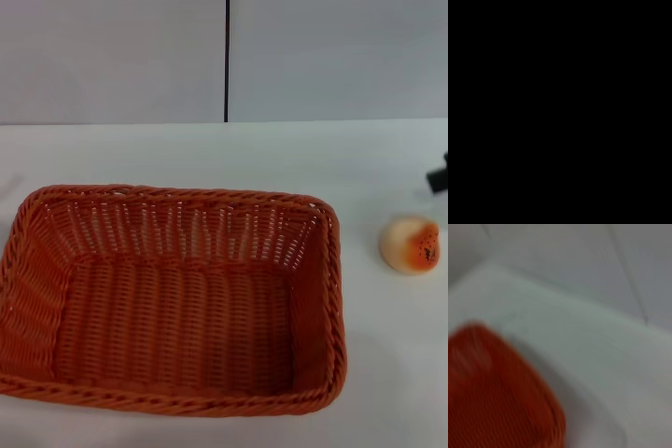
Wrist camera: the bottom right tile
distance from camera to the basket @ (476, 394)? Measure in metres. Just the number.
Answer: 0.53
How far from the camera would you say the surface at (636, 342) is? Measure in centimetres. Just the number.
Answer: 48
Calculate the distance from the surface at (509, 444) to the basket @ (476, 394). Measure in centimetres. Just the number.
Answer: 13
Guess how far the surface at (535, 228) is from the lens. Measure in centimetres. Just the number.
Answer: 50
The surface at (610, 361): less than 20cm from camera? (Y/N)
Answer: N
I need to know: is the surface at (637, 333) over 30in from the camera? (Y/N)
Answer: N
